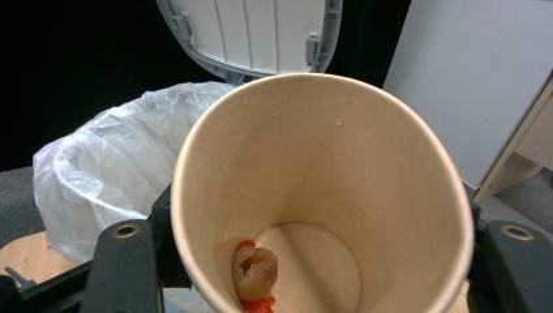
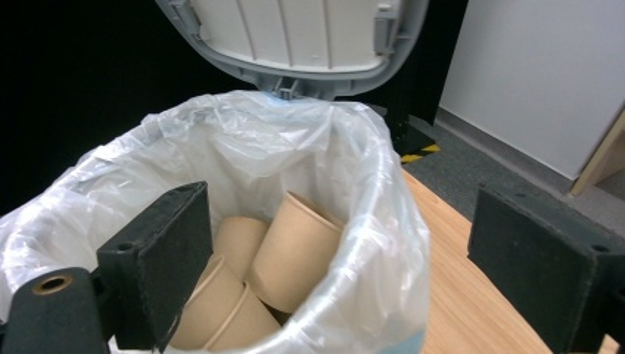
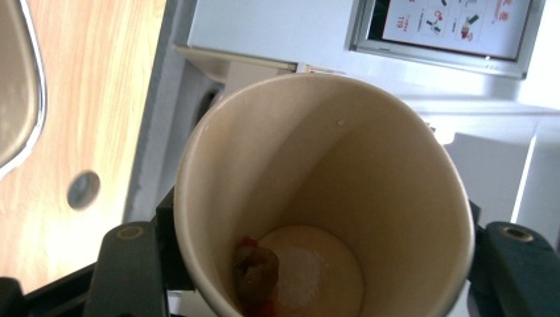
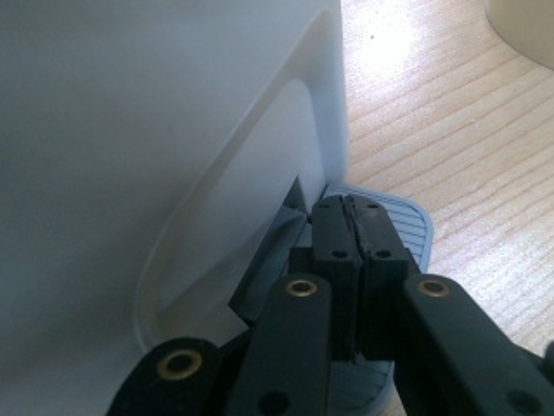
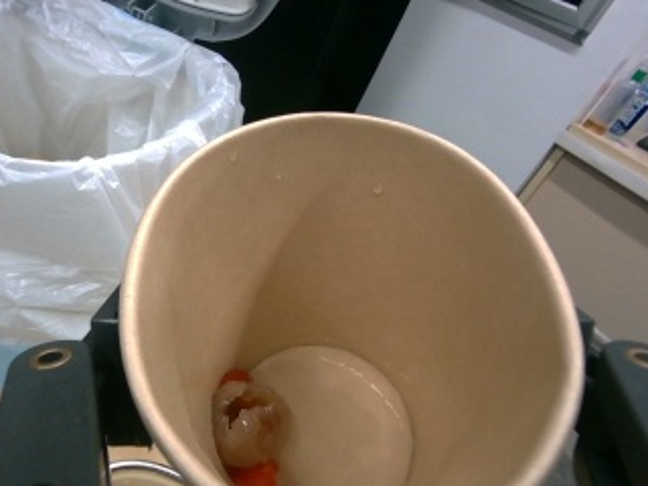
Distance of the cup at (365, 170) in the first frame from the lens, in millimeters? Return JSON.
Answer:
{"estimate_mm": 114}
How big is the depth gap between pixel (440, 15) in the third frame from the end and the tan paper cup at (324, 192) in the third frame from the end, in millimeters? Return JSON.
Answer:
{"estimate_mm": 1176}
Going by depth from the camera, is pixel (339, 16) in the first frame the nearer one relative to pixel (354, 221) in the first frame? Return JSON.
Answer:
{"estimate": false}
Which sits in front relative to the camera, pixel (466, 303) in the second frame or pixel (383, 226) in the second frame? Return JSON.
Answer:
{"estimate": "pixel (383, 226) in the second frame"}
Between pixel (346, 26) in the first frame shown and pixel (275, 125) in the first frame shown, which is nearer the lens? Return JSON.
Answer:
{"estimate": "pixel (275, 125) in the first frame shown"}
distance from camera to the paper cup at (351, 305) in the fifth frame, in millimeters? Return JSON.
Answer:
{"estimate_mm": 152}
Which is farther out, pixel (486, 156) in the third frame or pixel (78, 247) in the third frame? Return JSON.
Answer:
{"estimate": "pixel (486, 156) in the third frame"}
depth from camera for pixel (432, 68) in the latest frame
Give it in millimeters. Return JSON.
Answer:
{"estimate_mm": 1525}
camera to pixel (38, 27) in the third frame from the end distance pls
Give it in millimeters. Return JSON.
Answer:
{"estimate_mm": 259}
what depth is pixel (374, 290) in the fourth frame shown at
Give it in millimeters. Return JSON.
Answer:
{"estimate_mm": 74}
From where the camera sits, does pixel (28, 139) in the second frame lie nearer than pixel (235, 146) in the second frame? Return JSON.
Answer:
{"estimate": false}
